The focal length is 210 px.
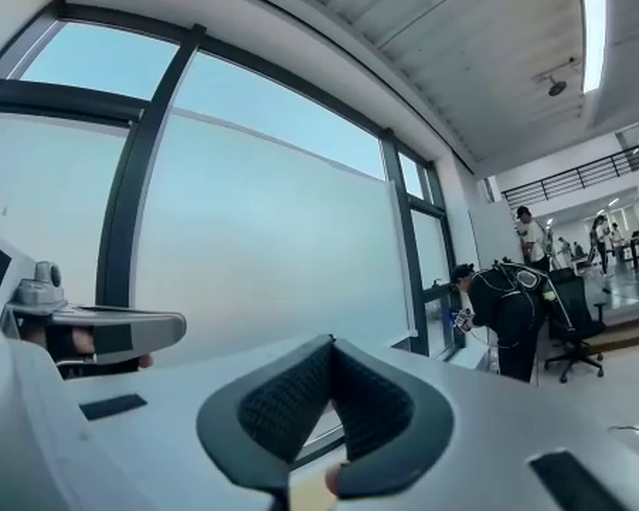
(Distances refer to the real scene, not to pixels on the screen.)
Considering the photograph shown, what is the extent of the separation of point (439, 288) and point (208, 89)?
226.4 cm

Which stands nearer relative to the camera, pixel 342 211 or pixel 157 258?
pixel 157 258

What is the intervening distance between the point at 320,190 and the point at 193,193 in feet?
2.206

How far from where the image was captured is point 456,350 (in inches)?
72.00

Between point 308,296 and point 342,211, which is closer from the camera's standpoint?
point 308,296

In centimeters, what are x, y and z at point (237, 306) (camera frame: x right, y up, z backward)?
(-32.5, -20.5, -82.8)

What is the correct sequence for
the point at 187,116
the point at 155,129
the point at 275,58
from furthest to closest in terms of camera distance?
1. the point at 275,58
2. the point at 187,116
3. the point at 155,129

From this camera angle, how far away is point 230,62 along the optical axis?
3.081 ft

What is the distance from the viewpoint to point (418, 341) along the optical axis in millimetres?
1437

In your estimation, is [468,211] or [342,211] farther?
[468,211]

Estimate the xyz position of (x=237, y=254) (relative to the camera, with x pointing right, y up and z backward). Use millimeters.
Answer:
(-337, 2, -861)

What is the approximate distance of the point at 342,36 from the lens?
3.036 feet

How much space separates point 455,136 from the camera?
6.639 feet

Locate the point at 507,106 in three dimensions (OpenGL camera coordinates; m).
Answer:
(2.055, 1.589, -1.480)

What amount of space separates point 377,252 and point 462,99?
185.2 cm

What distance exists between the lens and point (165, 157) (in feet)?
2.361

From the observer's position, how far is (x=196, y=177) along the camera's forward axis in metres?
0.793

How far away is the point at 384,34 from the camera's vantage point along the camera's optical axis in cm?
100.1

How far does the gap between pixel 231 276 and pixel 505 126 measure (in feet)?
10.712

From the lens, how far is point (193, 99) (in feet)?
2.660

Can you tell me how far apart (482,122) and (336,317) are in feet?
8.844

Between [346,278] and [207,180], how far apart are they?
0.847 meters

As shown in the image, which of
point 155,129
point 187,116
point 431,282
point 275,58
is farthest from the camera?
point 431,282
